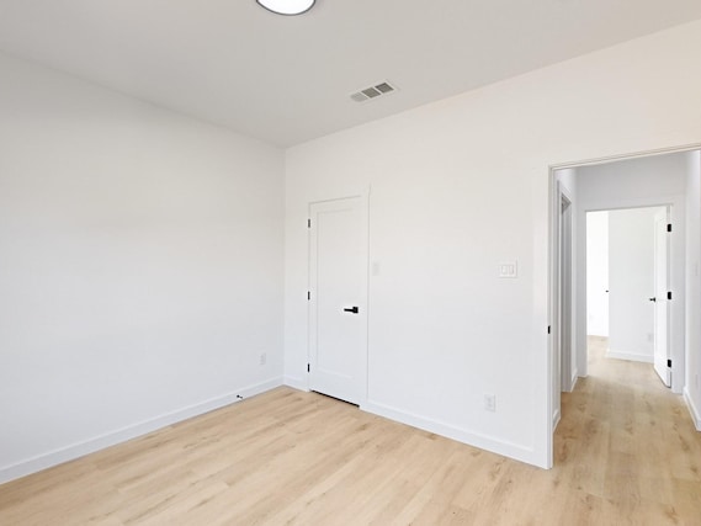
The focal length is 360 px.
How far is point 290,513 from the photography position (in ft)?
6.75

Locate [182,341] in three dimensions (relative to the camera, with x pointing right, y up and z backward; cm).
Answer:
(-156, -73, -328)

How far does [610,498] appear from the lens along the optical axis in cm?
220

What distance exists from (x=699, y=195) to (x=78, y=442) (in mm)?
5552

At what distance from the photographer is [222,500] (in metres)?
2.16

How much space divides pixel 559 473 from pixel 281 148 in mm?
4023

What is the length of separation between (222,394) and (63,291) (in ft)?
5.66

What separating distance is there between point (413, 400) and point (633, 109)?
265 cm

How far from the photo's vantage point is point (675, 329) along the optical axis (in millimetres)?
4007

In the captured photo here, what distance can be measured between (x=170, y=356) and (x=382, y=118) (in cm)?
295

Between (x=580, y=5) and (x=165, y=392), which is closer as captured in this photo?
(x=580, y=5)

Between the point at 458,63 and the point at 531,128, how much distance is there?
703mm

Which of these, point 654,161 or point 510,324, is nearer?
point 510,324

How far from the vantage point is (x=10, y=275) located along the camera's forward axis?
2.34 meters

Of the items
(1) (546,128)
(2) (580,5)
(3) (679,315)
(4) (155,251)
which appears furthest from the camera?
(3) (679,315)

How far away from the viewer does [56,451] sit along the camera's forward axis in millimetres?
2518

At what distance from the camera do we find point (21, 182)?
2390mm

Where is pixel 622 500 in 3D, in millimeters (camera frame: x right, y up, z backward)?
(1642, -1436, -2179)

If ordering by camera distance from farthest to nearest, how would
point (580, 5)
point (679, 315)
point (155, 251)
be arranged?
point (679, 315)
point (155, 251)
point (580, 5)

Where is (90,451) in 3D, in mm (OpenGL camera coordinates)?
(-1974, -1431, -2673)

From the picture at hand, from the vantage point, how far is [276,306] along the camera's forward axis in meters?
4.22

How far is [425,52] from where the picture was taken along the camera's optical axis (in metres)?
2.33

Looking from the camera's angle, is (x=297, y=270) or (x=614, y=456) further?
(x=297, y=270)
